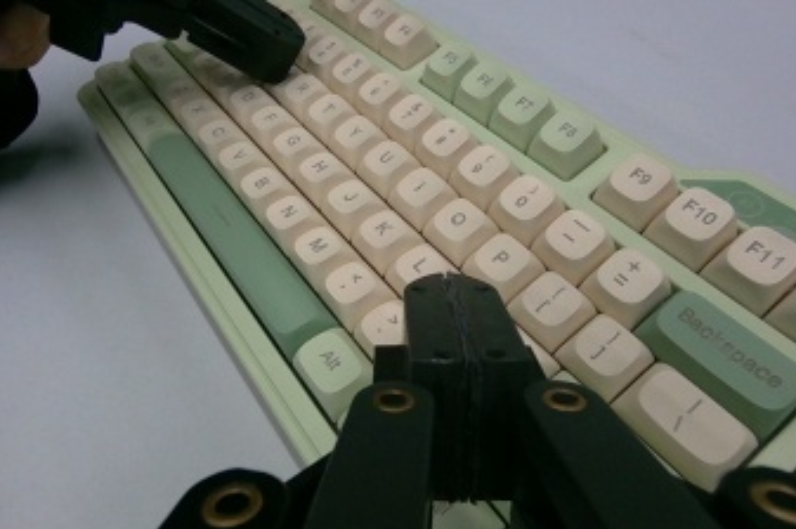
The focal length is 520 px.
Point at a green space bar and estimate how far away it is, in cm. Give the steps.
Pixel: (289, 308)
Opposite edges: (215, 253), (256, 225)
Size in the image = √((256 - 215)² + (253 - 225)²) = 50 px
Physical size ≈ 1.6 cm
Depth = focal length · physical size / size in the image = 520 · 1.6 / 50 = 16.6 cm
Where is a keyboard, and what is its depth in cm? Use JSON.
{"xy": [357, 178], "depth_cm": 18.4}
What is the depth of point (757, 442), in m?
0.113
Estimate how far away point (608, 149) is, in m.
0.167
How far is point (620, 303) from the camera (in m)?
0.133
